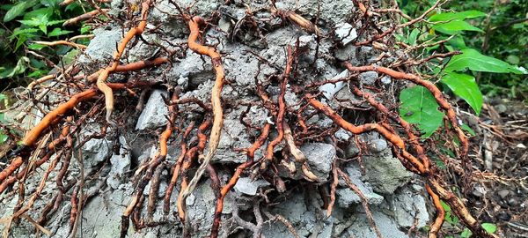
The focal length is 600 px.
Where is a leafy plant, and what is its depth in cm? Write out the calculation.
Location: (449, 69)
Edge pixels: (423, 136), (474, 11)
Size in the image = sqrt((474 - 423)**2 + (136 - 11)**2) = 135 px
True size ~ 32.9 cm
Distance from the camera = focal length * true size / size in the image = 600 * 32.9 / 135 = 146.2 cm
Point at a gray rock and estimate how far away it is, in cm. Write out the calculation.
Location: (119, 165)
Edge pixels: (113, 188), (124, 137)
Size in the image = sqrt((124 - 113)**2 + (188 - 137)**2) = 52 px
True size ~ 12.0 cm
Distance from the camera = focal length * true size / size in the image = 600 * 12.0 / 52 = 138.5 cm
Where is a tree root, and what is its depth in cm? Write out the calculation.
Location: (214, 101)
Edge pixels: (184, 198), (201, 18)
Size in the image = sqrt((201 - 184)**2 + (198 - 18)**2) = 181 px
True size ~ 36.9 cm
Distance from the camera = focal length * true size / size in the image = 600 * 36.9 / 181 = 122.3 cm
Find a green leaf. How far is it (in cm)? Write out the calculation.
Location: (457, 16)
Edge pixels: (429, 18), (485, 13)
Size in the image = sqrt((485 - 429)**2 + (18 - 13)**2) = 56 px
True size ~ 15.5 cm
Distance from the camera = focal length * true size / size in the image = 600 * 15.5 / 56 = 166.1 cm
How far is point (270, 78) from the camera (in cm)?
139.2
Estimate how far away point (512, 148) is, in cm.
216.7
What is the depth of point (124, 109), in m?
1.458
